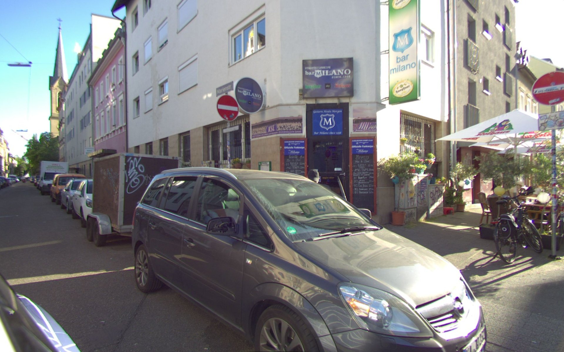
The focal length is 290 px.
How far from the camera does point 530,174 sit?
582 centimetres

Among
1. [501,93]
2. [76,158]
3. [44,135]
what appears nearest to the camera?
[501,93]

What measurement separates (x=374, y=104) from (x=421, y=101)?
297 centimetres

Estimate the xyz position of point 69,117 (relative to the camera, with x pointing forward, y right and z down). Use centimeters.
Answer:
(4614, -3275, -879)

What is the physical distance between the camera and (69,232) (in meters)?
8.47

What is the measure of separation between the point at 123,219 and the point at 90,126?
3140 centimetres

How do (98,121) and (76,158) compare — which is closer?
(98,121)

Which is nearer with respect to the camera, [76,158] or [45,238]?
[45,238]

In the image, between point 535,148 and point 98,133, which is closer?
point 535,148

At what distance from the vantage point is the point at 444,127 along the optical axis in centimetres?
1096

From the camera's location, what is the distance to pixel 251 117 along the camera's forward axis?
357 inches

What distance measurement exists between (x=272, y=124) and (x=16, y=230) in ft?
27.9

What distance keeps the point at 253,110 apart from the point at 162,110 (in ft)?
28.4

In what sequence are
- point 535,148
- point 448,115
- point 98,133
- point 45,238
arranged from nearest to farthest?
point 45,238
point 448,115
point 535,148
point 98,133

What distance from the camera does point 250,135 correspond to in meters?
9.18

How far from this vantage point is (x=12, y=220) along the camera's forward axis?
1125 cm

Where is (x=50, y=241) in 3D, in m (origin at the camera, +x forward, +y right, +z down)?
(7.15, -5.53, 1.59)

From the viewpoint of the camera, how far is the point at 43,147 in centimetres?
7063

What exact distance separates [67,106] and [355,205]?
192 ft

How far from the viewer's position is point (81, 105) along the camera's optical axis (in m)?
36.4

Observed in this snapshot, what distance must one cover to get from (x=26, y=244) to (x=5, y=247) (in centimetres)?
36

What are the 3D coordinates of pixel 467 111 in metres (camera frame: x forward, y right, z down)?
(12.69, 8.22, -2.68)

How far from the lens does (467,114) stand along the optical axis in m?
12.6
